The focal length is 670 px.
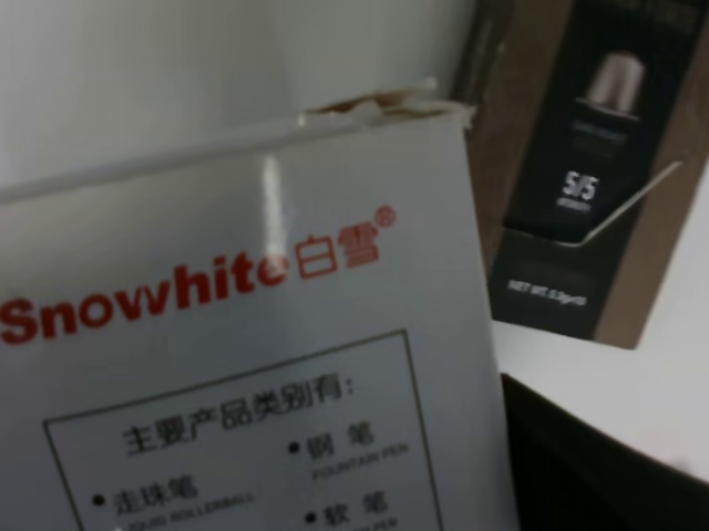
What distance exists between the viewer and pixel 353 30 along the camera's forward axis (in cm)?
17.4

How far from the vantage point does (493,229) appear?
17.7 centimetres

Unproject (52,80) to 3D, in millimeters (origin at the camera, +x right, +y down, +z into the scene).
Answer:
(-74, -47, 167)

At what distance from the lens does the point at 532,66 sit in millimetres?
166

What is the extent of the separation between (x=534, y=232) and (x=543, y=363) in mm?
53

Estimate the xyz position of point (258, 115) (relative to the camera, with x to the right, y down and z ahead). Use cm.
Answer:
(-2.4, -4.0, 17.4)

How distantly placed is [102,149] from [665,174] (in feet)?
0.485

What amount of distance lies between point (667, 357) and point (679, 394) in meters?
0.015

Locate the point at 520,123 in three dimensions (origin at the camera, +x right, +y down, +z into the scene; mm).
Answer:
(43, -37, 170)

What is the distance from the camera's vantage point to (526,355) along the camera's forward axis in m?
0.210

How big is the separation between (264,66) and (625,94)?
9.3 cm

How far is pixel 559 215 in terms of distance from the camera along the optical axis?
7.03 inches

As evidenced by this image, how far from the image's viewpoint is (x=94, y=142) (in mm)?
171

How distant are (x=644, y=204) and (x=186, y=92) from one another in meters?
0.124

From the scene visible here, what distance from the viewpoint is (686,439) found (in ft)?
0.760

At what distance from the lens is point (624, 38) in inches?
6.66

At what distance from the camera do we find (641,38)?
17.0 cm

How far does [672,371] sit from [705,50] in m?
0.105
